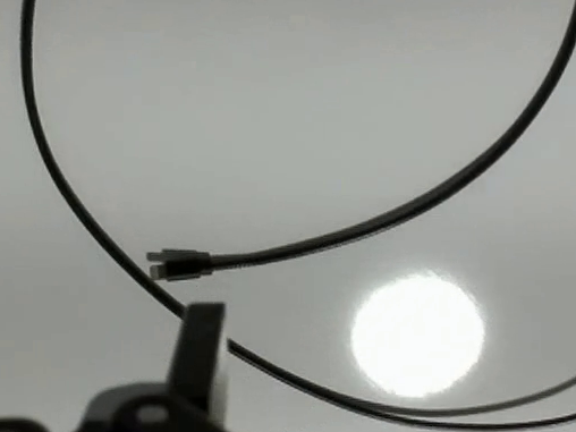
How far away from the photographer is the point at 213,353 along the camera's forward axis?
0.13 m

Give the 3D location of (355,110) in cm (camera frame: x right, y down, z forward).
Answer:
(2.7, -4.2, 33.6)

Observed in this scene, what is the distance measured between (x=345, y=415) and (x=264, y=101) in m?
0.16

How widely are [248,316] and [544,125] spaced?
151 mm

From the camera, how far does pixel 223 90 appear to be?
33.0cm

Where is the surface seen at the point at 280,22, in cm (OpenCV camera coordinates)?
(-0.3, -7.4, 32.1)

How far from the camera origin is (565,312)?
37.6 centimetres

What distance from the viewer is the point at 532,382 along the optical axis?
0.39 meters

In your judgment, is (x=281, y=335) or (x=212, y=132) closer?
(x=212, y=132)

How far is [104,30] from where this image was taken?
319 mm

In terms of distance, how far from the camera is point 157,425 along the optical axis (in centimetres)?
11.2

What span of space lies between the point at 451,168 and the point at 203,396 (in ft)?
0.79

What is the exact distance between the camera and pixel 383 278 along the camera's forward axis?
0.37 meters

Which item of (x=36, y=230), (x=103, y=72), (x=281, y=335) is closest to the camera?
(x=103, y=72)

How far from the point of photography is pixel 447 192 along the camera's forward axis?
1.148 ft

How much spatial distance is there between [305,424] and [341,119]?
15.0 cm

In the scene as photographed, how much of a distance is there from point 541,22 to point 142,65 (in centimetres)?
15.6

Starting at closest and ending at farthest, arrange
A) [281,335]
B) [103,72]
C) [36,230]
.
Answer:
[103,72] → [36,230] → [281,335]

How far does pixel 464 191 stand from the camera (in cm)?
35.1

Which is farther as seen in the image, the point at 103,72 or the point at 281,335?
the point at 281,335

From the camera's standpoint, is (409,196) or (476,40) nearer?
(476,40)

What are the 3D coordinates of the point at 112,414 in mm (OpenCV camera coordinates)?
(-24, 27, 114)

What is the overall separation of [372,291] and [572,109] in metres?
0.11
